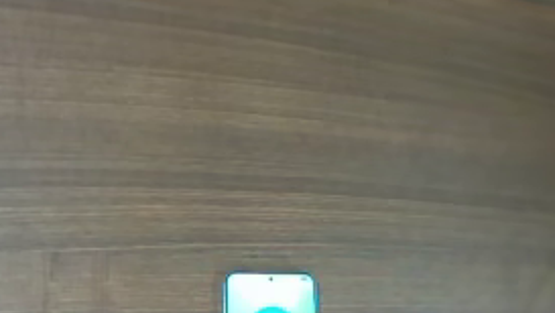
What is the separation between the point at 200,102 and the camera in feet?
1.744

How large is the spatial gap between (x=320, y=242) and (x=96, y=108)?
19.6 cm

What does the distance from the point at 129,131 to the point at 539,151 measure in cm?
38.5

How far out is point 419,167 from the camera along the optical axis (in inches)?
22.65

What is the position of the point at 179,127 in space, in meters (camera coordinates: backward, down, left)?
(-0.519, -0.021, 0.074)

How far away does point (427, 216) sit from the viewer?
0.558 meters

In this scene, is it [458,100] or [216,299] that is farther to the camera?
[458,100]

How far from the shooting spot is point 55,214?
465 millimetres

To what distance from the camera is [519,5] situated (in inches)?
27.19

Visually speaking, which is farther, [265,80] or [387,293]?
[265,80]

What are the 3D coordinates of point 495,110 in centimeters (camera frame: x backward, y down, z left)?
(-62.7, -4.3, -21.0)

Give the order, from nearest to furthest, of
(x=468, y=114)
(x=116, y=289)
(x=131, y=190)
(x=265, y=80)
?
(x=116, y=289)
(x=131, y=190)
(x=265, y=80)
(x=468, y=114)

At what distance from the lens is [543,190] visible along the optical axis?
61.1 centimetres

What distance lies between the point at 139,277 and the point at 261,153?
13.8cm

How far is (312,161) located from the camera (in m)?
0.543

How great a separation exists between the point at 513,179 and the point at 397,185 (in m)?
0.125

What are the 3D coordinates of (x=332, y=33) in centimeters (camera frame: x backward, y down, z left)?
(-60.0, -10.8, -5.0)

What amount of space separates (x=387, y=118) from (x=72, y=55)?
10.33 inches

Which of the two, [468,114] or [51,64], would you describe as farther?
[468,114]

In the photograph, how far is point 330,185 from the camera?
54.0cm

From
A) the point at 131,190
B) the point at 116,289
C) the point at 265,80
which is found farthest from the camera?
the point at 265,80

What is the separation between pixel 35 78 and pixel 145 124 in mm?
83

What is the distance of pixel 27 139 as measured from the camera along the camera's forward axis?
0.479 metres
